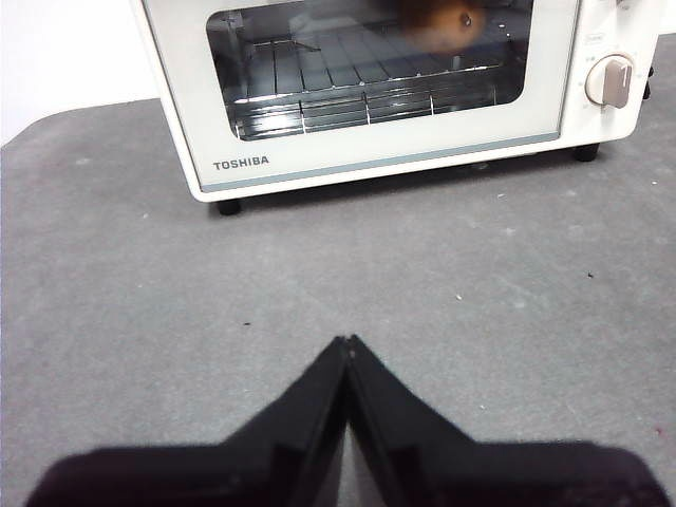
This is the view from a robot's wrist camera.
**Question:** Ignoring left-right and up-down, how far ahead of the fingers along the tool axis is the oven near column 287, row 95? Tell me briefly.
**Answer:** 10.3 inches or so.

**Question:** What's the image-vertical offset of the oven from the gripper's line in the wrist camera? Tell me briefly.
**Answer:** About 2.2 inches up.

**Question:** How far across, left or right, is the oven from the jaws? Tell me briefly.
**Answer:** 1.7 inches left to line up with the oven.

